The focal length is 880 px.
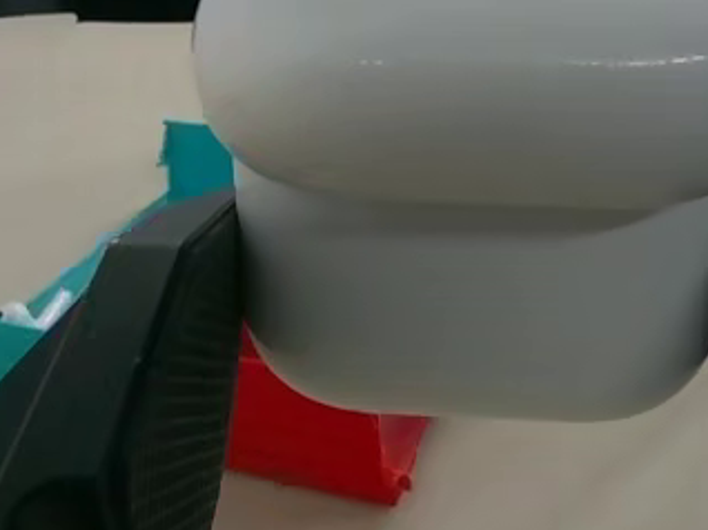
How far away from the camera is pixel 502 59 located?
7.4 centimetres

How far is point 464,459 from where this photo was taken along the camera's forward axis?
9.70 inches

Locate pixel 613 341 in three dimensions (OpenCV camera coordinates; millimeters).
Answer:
(26, 8, 87)

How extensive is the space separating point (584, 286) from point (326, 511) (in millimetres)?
163

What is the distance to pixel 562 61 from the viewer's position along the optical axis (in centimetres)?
7.3

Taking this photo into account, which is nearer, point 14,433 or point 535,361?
point 14,433

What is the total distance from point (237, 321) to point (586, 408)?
3.7 centimetres

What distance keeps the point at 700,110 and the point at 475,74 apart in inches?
0.78

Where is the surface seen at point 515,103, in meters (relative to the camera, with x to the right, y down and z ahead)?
(0.014, -0.014, 0.074)

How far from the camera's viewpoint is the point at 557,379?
8.9 cm

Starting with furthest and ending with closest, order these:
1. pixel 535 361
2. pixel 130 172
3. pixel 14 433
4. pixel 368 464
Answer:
pixel 130 172 → pixel 368 464 → pixel 535 361 → pixel 14 433

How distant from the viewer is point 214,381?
0.279 ft

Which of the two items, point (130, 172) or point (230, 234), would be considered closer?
point (230, 234)

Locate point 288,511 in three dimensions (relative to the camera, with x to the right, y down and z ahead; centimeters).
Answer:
(-1.6, 6.2, 23.3)

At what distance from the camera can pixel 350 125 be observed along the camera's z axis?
0.077 meters

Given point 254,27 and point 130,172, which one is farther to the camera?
point 130,172

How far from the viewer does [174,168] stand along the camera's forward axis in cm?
38.1

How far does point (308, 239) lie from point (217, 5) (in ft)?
0.078

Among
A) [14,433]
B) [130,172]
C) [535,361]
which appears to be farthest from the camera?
[130,172]

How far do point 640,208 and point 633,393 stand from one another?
0.021m

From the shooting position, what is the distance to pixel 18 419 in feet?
0.217

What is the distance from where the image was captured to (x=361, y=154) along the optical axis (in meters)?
0.078

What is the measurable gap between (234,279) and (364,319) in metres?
0.014
